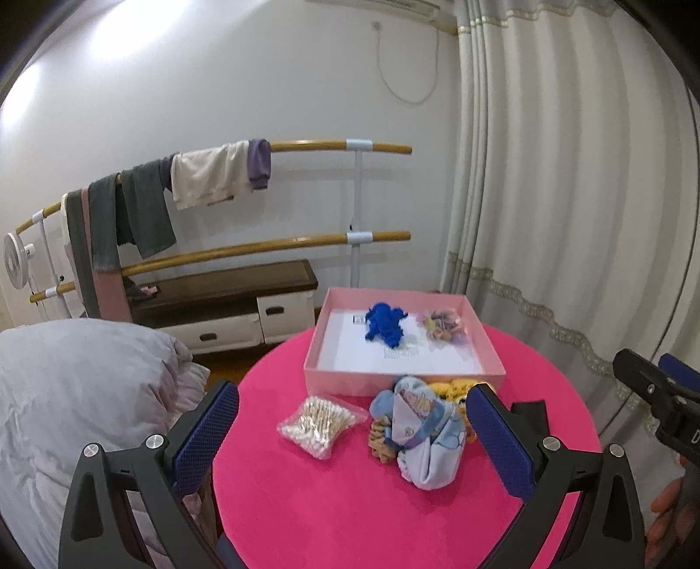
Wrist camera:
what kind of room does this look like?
a bedroom
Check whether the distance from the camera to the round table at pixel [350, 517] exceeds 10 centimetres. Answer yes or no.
yes
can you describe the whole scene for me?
a gripper with dark jaws and blue pads reaches toward a round, bright pink table holding an open pink box, a clear bag of cotton swabs and a bundle of light blue cloth. inside the box are a bright blue item and a small bag of colourful bits. around it there's grey bedding on the left, clothes hanging on wooden rails by the wall and a long pale curtain on the right.
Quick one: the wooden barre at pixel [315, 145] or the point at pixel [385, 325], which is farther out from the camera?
the wooden barre
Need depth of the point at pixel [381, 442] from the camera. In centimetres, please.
approx. 32.5 centimetres
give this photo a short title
robot gripper over a bedroom table
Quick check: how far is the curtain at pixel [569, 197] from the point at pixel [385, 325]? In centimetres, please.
approx. 109.7 centimetres
